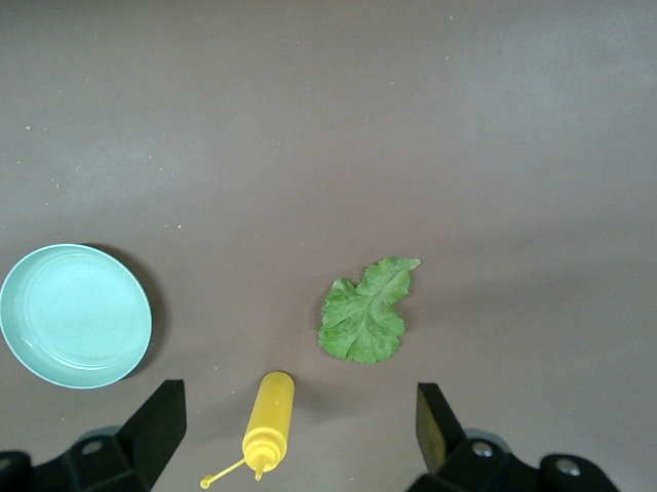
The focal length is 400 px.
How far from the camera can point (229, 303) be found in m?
0.539

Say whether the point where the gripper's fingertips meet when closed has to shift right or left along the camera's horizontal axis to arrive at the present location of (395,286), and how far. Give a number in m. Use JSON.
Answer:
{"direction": "right", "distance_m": 0.095}

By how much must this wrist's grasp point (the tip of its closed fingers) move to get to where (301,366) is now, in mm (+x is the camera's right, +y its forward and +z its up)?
(-31, 390, -106)

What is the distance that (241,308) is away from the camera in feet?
1.770

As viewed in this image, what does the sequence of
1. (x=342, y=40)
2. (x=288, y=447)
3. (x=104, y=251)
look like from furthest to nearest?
(x=288, y=447), (x=104, y=251), (x=342, y=40)

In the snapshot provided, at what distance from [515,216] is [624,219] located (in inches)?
5.74

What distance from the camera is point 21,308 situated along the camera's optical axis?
527 mm

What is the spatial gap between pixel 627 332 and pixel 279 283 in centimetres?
48.6

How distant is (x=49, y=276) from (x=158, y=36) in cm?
34.2

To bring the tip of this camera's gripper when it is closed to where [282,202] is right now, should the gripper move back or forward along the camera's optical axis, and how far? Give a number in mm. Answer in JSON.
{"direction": "forward", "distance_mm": 352}

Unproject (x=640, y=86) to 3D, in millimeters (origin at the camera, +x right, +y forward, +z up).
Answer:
(387, 493, 202)

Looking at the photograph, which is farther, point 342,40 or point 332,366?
point 332,366

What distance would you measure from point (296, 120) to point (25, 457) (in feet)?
1.457

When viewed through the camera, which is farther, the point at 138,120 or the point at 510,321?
the point at 510,321

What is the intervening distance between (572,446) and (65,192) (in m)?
0.789

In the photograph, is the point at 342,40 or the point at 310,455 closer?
the point at 342,40

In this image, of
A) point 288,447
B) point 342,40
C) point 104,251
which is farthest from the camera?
point 288,447

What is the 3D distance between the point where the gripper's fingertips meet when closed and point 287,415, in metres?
0.337

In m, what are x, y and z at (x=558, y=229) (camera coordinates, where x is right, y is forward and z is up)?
(0.302, 0.522, 0.025)

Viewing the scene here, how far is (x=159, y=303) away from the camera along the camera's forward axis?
0.539 m

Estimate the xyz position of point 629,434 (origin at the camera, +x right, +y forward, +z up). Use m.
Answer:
(0.432, 0.570, -0.270)

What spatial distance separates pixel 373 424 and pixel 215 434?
228 millimetres

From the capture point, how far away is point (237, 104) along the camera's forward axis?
496mm

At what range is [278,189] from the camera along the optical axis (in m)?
0.513

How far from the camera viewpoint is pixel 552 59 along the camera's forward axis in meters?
0.488

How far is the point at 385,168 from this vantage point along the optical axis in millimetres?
509

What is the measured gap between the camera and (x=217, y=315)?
1.775ft
